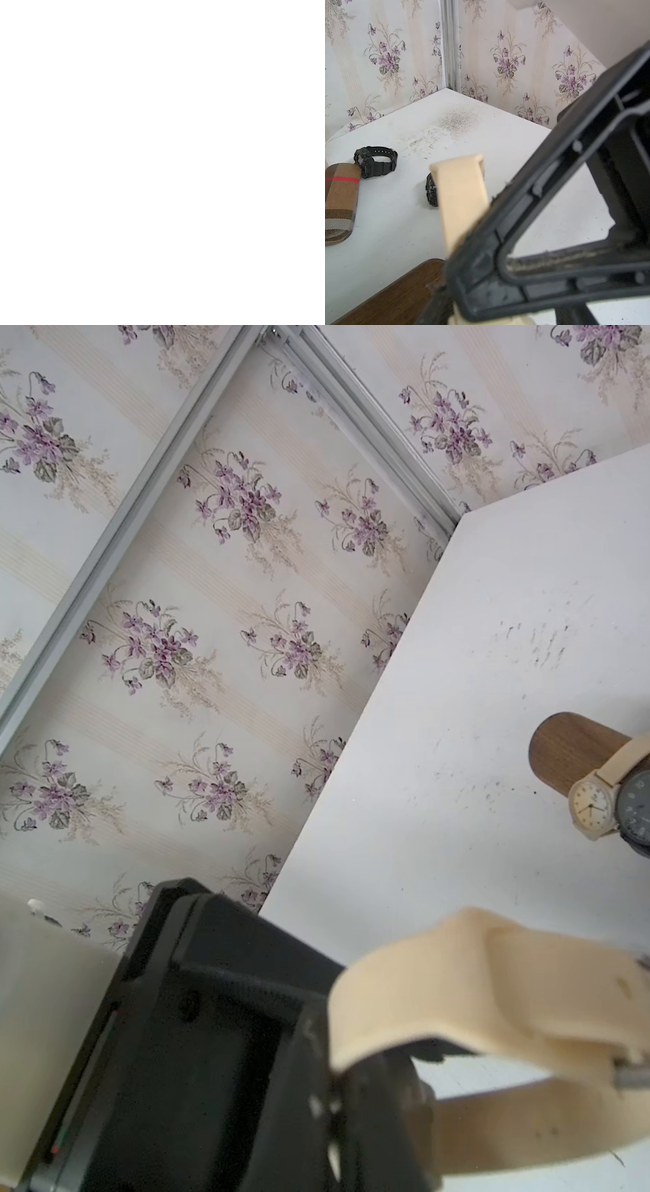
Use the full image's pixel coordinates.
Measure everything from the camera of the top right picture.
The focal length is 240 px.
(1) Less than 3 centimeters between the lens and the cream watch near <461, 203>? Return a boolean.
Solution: false
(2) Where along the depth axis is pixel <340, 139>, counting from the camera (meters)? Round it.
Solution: approximately 0.59 meters
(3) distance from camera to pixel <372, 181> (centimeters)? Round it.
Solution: approximately 50 centimeters
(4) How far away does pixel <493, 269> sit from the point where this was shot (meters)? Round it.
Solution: approximately 0.06 meters
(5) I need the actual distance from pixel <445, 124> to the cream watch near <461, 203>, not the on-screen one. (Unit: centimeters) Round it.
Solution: approximately 61 centimeters
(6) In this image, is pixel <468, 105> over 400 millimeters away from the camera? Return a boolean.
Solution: true
